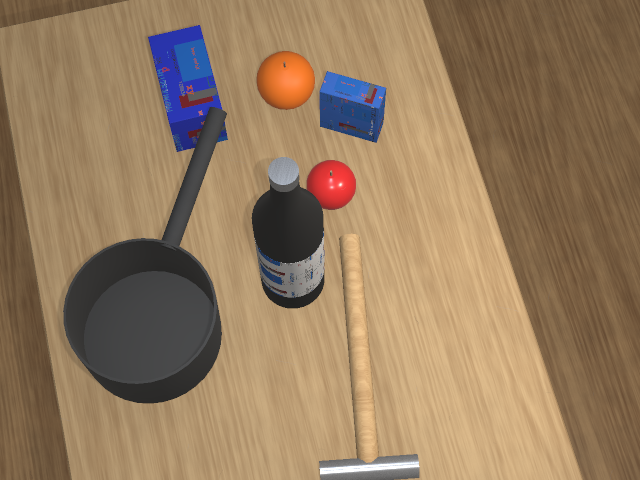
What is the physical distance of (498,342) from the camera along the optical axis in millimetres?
1418

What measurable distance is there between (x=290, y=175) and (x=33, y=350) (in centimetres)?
125.6

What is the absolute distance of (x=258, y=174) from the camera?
1.502 meters

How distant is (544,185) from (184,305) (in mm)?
1157

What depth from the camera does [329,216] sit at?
58.27 inches

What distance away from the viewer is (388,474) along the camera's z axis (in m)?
1.338

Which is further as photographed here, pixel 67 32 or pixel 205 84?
pixel 67 32

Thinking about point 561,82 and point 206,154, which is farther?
point 561,82

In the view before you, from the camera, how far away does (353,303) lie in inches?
55.54

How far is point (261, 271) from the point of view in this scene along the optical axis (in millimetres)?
1376

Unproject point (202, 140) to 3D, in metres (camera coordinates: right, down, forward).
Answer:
(-0.135, -0.114, 1.390)

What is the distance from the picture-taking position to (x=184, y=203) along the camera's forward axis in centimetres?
137.5

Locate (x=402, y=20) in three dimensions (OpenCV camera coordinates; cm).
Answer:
(10.8, -28.8, 158.4)

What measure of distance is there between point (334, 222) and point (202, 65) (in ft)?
0.819

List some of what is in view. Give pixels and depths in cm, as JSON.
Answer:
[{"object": "pot", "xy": [150, 303], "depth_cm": 143.6}, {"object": "bottle", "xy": [289, 238], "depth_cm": 125.1}]

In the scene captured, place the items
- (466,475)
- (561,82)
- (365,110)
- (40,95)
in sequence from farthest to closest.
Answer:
(561,82), (40,95), (365,110), (466,475)

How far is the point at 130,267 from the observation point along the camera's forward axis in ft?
4.690

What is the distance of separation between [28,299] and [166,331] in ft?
3.204
